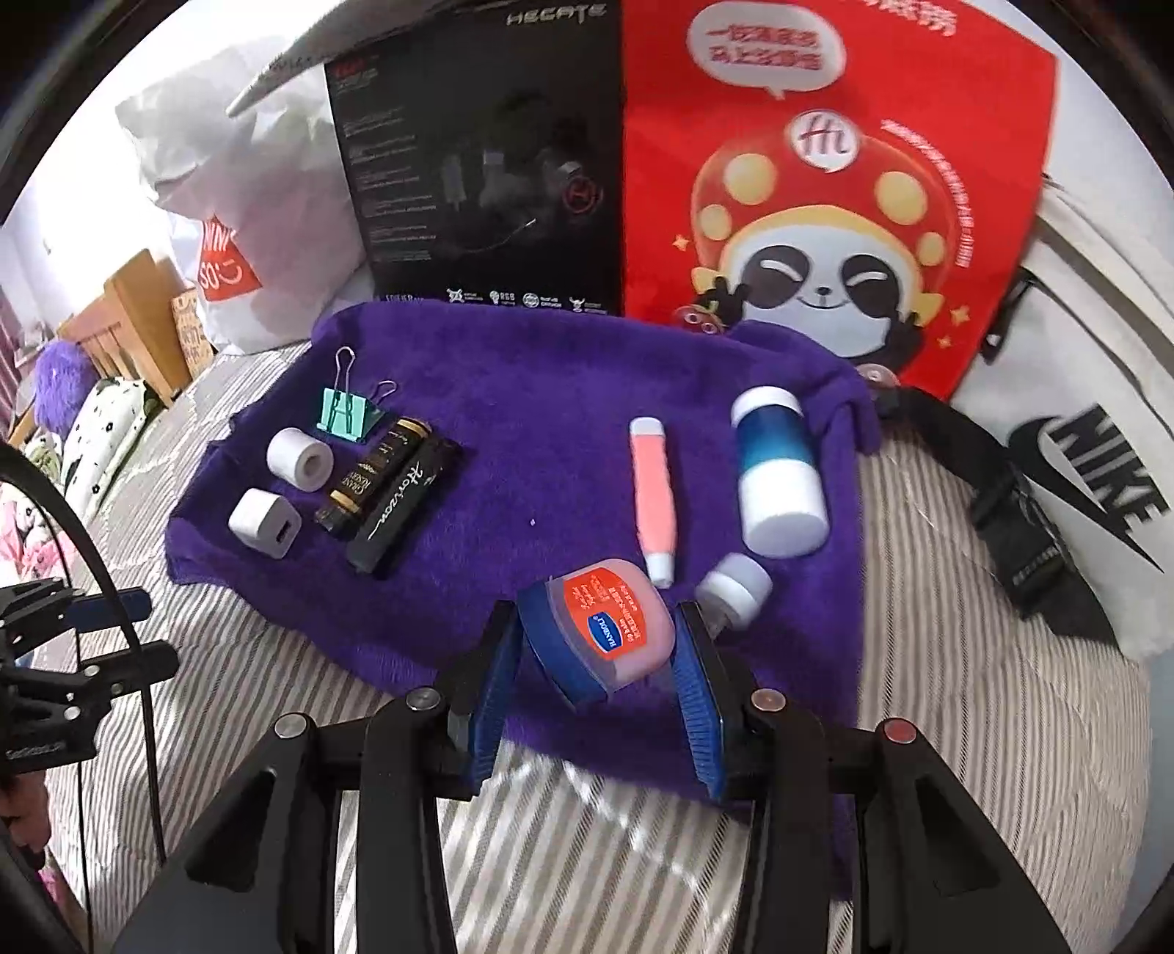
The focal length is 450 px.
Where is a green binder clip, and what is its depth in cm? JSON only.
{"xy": [348, 415], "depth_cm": 23.1}
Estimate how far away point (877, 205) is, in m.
0.156
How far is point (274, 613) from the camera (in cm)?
14.4
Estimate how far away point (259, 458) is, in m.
0.215
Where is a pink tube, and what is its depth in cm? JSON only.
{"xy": [650, 465], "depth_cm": 20.3}
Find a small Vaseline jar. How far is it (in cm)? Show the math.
Location: (596, 627)
Endpoints: (538, 658), (658, 593)
Apparent span = √((658 − 538)² + (658 − 593)²) = 136 px
True span ≈ 3.5 cm
Depth = focal length × true span / apparent span = 450 × 3.5 / 136 = 11.6 cm
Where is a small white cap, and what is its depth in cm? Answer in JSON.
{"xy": [739, 584], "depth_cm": 15.6}
